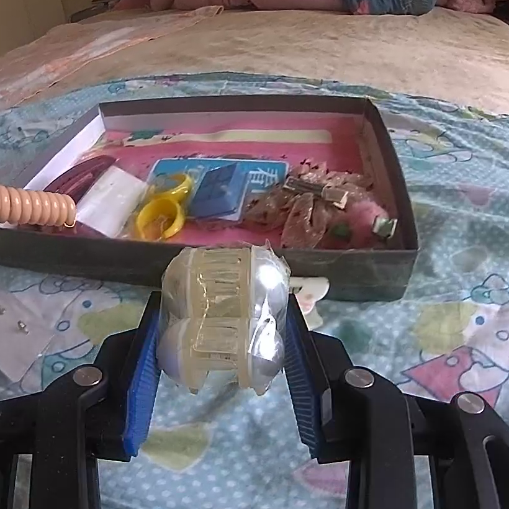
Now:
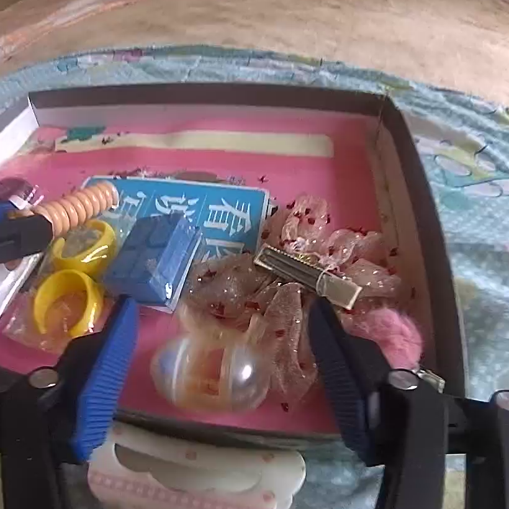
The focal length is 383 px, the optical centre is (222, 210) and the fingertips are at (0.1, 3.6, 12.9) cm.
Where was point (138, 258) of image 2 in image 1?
[213, 187]
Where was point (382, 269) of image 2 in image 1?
[362, 188]
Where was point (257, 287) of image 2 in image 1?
[286, 201]
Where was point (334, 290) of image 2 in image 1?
[333, 195]
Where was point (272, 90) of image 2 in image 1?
[285, 99]
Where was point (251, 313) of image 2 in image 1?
[283, 214]
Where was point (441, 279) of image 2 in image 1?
[402, 198]
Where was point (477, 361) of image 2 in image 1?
[434, 243]
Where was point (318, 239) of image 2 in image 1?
[321, 174]
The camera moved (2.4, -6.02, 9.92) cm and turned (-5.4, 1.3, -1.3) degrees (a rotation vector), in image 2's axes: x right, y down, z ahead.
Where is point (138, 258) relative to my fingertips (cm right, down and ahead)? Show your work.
Match in image 1: (213, 187)
Lens distortion: small
Corrected for the turn = (213, 187) rotated by (5.4, -1.3, 1.3) degrees = (205, 150)
Disparity in y = 150 - 258 = -108 px
Pixels from centre = 150 - 210 = -60 px
Depth = (focal length · move down - pixels from centre · move ahead) / disparity = (383 · (-6.02) - (-60) · 9.92) / (-108) = (-2305.66 - (-595.2)) / (-108) = -1710.46 / (-108) = 15.8 cm
Right of the camera = (x - centre x) · depth / focal length = (138 - 222) · 15.8 / 383 = -3.5 cm
Down from the camera = (y - centre y) · depth / focal length = (258 - 210) · 15.8 / 383 = 2.0 cm
From the fingertips = (right, down, depth) - fingertips = (-3.5, 2.0, 15.8) - (0.1, 3.6, 12.9) = (-3.6, -1.6, 2.9) cm
Would the fingertips close on that exact spot? no
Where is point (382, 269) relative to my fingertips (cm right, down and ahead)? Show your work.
Match in image 1: (362, 188)
Lens distortion: significant, but it mostly cancels in the depth
Corrected for the turn = (362, 188) rotated by (5.4, -1.3, 1.3) degrees = (354, 155)
Disparity in y = 155 - 269 = -114 px
Pixels from centre = 155 - 210 = -55 px
Depth = (focal length · move down - pixels from centre · move ahead) / disparity = (383 · (-6.02) - (-55) · 9.92) / (-114) = (-2305.66 - (-545.6)) / (-114) = -1760.06 / (-114) = 15.4 cm
Right of the camera ≈ 7.0 cm
Down from the camera ≈ 2.6 cm
From the fingertips = (right, down, depth) - fingertips = (7.0, 2.6, 15.4) - (0.1, 3.6, 12.9) = (6.9, -1.0, 2.5) cm
Would the fingertips close on that exact spot? no
